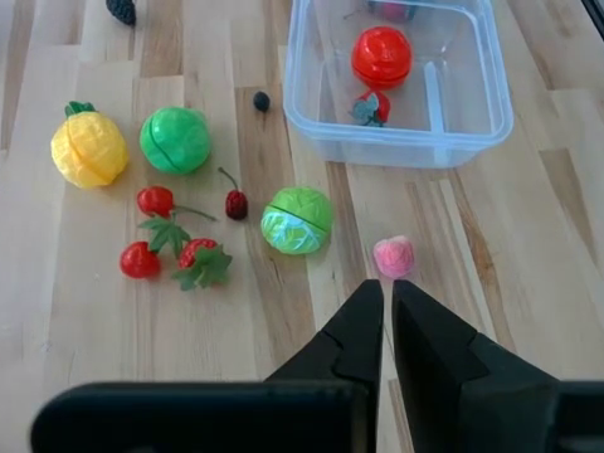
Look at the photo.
To spot the round red fruit located at (140,263) near the end of an edge-to-edge sweep of the photo, should the sweep begin at the left or right edge? right
In top-left-origin pixel coordinates, is the y of the yellow fruit located at (89,146) minus the y of the round red fruit located at (140,263) negative or positive? negative
